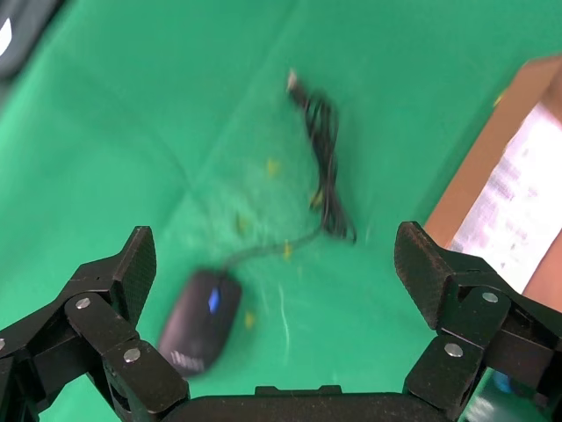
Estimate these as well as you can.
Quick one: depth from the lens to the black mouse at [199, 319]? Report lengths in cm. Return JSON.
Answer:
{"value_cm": 32.1}
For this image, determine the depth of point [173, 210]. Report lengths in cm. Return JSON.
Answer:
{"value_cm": 31.1}
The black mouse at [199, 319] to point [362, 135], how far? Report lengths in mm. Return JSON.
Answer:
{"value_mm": 220}
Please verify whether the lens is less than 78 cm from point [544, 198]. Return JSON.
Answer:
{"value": true}
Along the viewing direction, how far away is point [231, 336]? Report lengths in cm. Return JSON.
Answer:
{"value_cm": 35.6}
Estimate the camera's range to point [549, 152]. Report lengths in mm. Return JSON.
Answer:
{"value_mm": 446}
